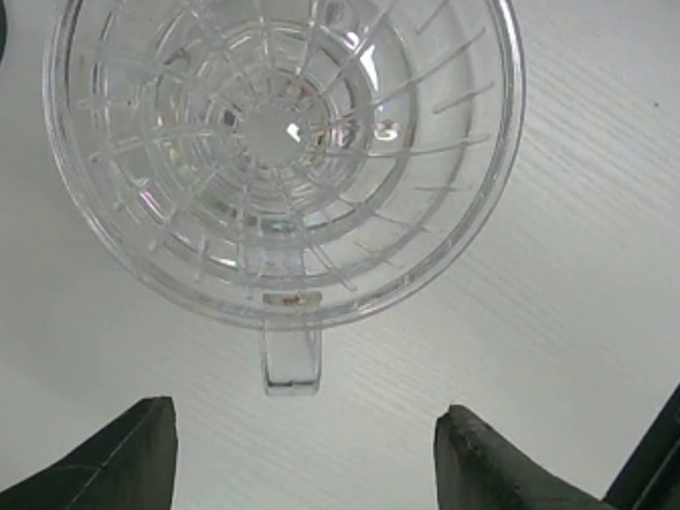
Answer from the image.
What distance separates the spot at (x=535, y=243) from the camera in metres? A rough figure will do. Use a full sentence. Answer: The distance between the lens and the spot at (x=535, y=243) is 0.40 m.
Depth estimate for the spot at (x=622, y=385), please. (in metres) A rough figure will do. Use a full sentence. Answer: The distance from the camera to the spot at (x=622, y=385) is 0.41 m.
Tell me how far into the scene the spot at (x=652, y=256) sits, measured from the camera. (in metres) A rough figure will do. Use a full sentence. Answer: The depth of the spot at (x=652, y=256) is 0.41 m.
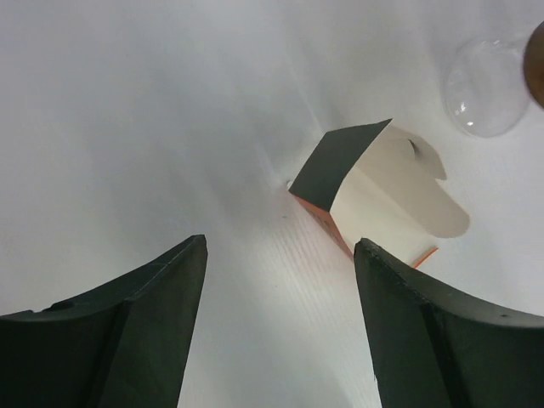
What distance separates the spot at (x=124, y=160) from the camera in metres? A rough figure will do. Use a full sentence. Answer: The distance between the lens and the spot at (x=124, y=160) is 0.27 m.
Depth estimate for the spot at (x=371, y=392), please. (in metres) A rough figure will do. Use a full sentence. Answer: The distance from the camera to the spot at (x=371, y=392) is 0.31 m.
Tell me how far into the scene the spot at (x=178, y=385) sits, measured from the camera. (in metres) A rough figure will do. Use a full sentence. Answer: The depth of the spot at (x=178, y=385) is 0.11 m.
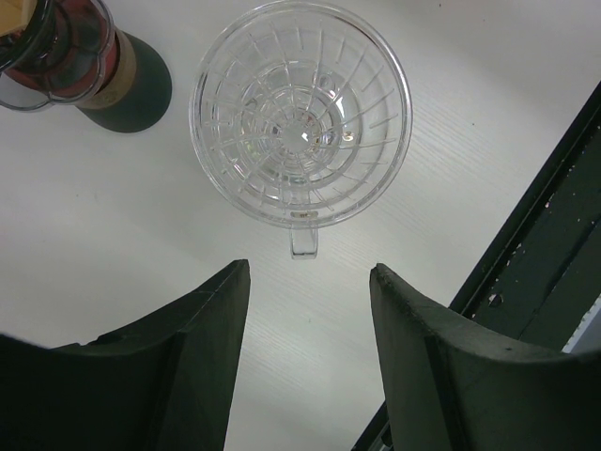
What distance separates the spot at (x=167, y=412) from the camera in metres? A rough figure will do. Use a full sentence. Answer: The distance between the lens and the spot at (x=167, y=412) is 0.07 m.
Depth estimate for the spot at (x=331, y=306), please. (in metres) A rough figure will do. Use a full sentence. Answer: The distance from the camera to the spot at (x=331, y=306) is 0.40 m.
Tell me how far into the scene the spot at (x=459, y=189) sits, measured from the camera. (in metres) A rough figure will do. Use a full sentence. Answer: The depth of the spot at (x=459, y=189) is 0.40 m.
